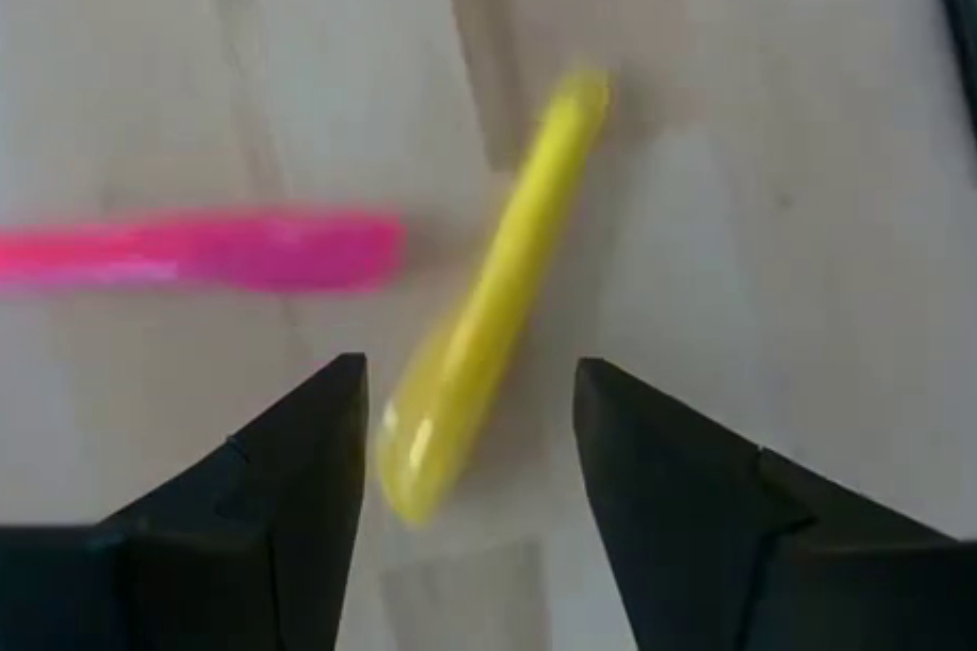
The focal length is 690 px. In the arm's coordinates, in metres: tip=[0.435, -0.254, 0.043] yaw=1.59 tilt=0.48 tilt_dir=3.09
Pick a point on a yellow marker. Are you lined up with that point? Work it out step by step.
Yellow marker: at (493, 299)
Where the gripper would land: (476, 392)
Offset right in the picture ≈ 0.003 m
Offset up in the picture ≈ 0.016 m
Picture right, in the arm's axes = (cos(yaw), sin(yaw)) = (cos(1.59), sin(1.59)) = (-0.019, 1.000)
Picture up, in the arm's axes = (-sin(yaw), cos(yaw)) = (-1.000, -0.019)
Move = offset right × picture right + offset up × picture up = 0.003 × (-0.019, 1.000) + 0.016 × (-1.000, -0.019) = (-0.016, 0.003) m
New position = tip + move = (0.435, -0.254) + (-0.016, 0.003) = (0.419, -0.251) m
Length of the move = √((-0.016)² + 0.003²) = 0.016 m
Lined up (within 0.02 m)? 0.016 < 0.02, so yes
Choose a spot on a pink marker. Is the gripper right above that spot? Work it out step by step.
Pink marker: at (161, 250)
Where the gripper would land: (476, 392)
Offset right in the picture ≈ -0.057 m
Offset up in the picture ≈ 0.025 m
Picture right, in the arm's axes = (cos(yaw), sin(yaw)) = (cos(1.59), sin(1.59)) = (-0.019, 1.000)
Picture up, in the arm's axes = (-sin(yaw), cos(yaw)) = (-1.000, -0.019)
Move = offset right × picture right + offset up × picture up = -0.057 × (-0.019, 1.000) + 0.025 × (-1.000, -0.019) = (-0.024, -0.057) m
New position = tip + move = (0.435, -0.254) + (-0.024, -0.057) = (0.411, -0.311) m
Length of the move = √((-0.024)² + (-0.057)²) = 0.062 m
Lined up (within 0.02 m)? 0.062 ≥ 0.02, so no
